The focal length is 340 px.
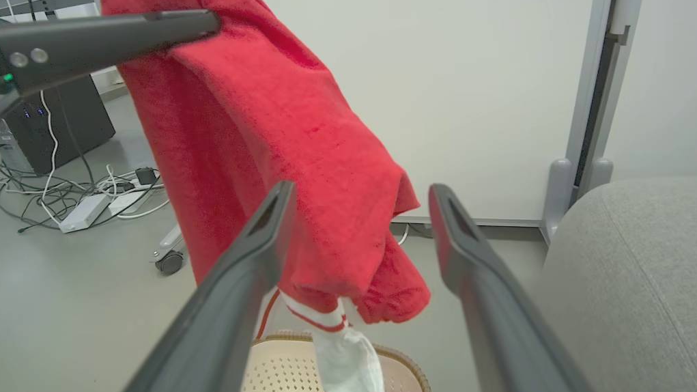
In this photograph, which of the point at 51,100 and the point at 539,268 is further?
the point at 51,100

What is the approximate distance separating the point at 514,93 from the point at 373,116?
0.291 metres

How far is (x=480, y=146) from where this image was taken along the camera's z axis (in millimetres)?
704

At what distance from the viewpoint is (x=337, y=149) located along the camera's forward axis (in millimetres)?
135

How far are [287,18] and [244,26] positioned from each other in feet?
1.941

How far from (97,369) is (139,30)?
32.03 inches

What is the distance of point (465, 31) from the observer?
58.9 cm

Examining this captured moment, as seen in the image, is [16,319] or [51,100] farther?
[51,100]

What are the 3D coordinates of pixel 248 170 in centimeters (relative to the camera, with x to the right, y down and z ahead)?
(-4.5, -1.2, 15.2)

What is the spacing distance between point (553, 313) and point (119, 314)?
89.7 centimetres

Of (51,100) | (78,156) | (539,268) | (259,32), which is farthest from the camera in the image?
(78,156)

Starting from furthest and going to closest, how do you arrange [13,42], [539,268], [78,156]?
[78,156]
[539,268]
[13,42]

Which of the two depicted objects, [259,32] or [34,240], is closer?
[259,32]

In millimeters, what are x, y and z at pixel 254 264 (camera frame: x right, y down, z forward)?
(-21, 15, 77)

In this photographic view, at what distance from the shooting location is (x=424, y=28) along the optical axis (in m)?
0.603

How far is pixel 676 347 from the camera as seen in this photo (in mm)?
240

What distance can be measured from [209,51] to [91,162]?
1.980 metres

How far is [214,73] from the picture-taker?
0.128m

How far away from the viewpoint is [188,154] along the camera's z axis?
15.1cm

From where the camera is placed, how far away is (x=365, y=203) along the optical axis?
134mm

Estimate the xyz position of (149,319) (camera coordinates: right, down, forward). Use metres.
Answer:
(-0.448, 0.279, 0.782)

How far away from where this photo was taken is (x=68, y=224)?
113.1 cm

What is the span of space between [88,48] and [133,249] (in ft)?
3.510
